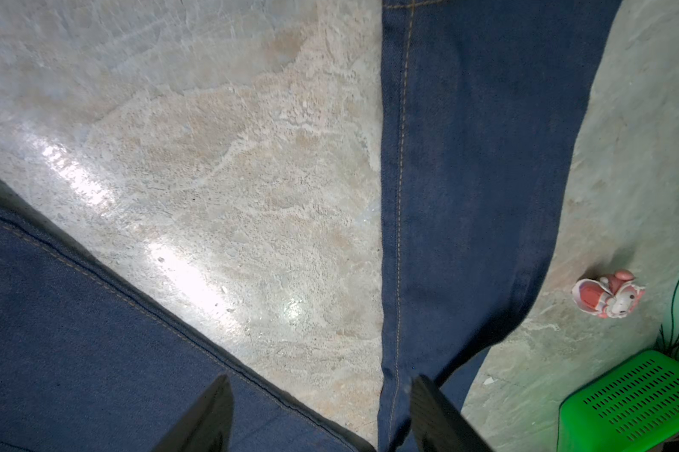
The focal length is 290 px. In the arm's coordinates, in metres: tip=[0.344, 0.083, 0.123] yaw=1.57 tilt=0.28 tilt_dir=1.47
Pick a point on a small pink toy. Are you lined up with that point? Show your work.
Small pink toy: pixel (608, 296)
Spot straight below the gripper: (269, 220)
Gap right in the image ~ 0.354 m
Gap up in the image ~ -0.123 m
Image right, in the arm's axes = (cos(yaw), sin(yaw)) = (cos(1.57), sin(1.57)) = (0.001, 1.000)
Image up, in the arm's axes = (-sin(yaw), cos(yaw)) = (-1.000, 0.001)
Move = gap right * image right + gap up * image up = 0.354 * (0.001, 1.000) + (-0.123) * (-1.000, 0.001) = (0.123, 0.354) m
Goal = tip + move = (0.344, 0.083) + (0.123, 0.354) = (0.467, 0.437) m
Distance to move = sqrt(0.123**2 + 0.354**2) = 0.375 m
Lined up (within 0.02 m)? 0.375 >= 0.02, so no
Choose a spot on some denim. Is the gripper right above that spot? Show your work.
Denim: pixel (496, 31)
Spot straight below the gripper: (269, 220)
Gap right in the image ~ 0.145 m
Gap up in the image ~ 0.103 m
Image right, in the arm's axes = (cos(yaw), sin(yaw)) = (cos(1.57), sin(1.57)) = (0.001, 1.000)
Image up, in the arm's axes = (-sin(yaw), cos(yaw)) = (-1.000, 0.001)
Move = gap right * image right + gap up * image up = 0.145 * (0.001, 1.000) + 0.103 * (-1.000, 0.001) = (-0.103, 0.145) m
Goal = tip + move = (0.344, 0.083) + (-0.103, 0.145) = (0.241, 0.228) m
Distance to move = sqrt((-0.103)**2 + 0.145**2) = 0.178 m
Lined up (within 0.02 m)? 0.178 >= 0.02, so no
